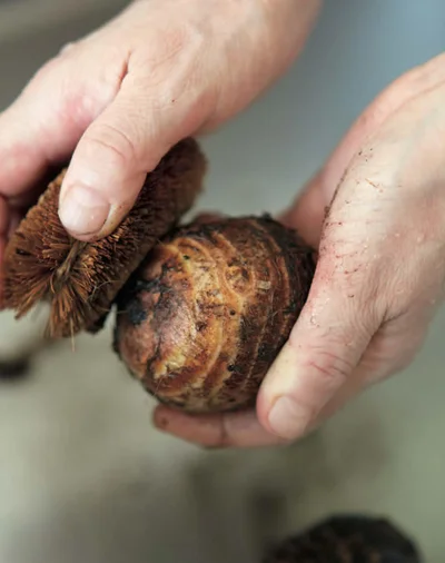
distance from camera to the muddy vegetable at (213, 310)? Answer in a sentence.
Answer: The estimated depth of the muddy vegetable at (213, 310) from the camera is 34.3 cm.
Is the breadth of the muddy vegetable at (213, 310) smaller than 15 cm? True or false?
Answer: True.
